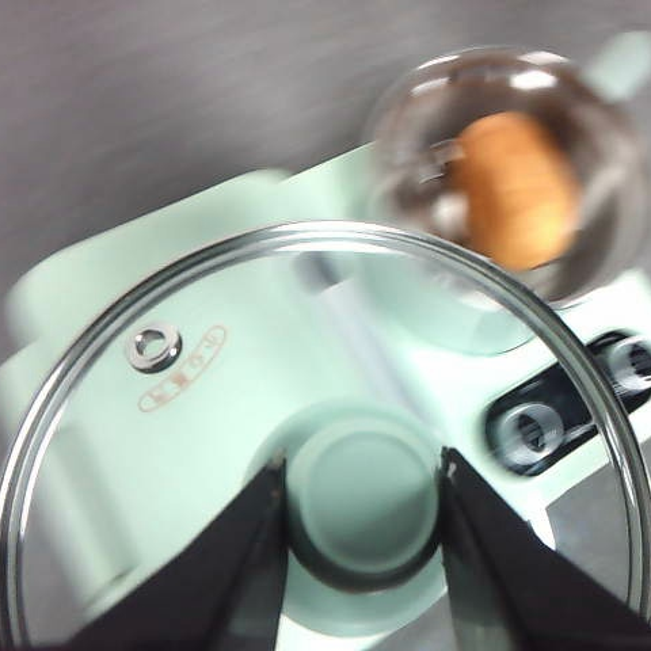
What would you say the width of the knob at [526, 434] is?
4.2 cm.
